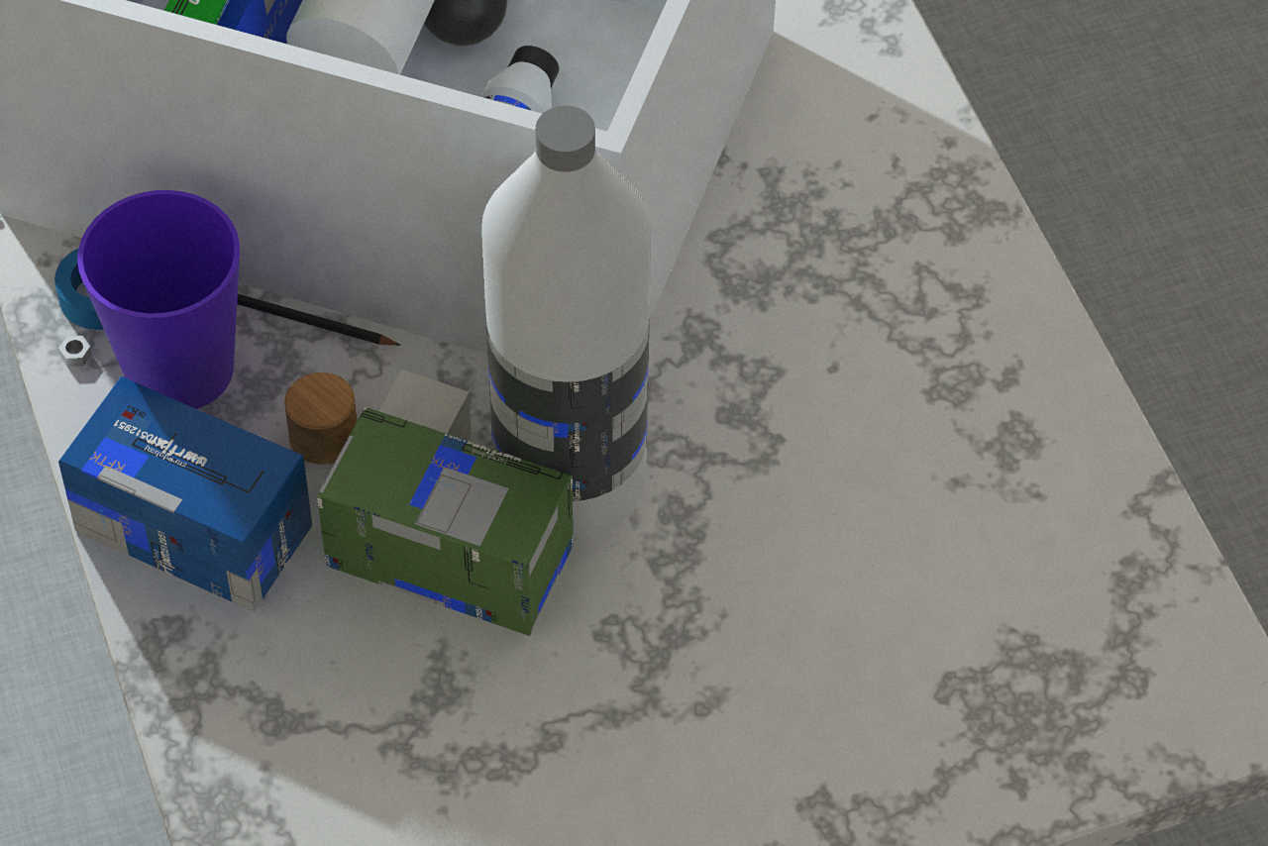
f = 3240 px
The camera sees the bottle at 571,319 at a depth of 1.67 m.
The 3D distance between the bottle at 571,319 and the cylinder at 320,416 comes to 0.23 m.
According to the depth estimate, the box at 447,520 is 1.76 m from the camera.
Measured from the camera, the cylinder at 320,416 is 1.85 m away.
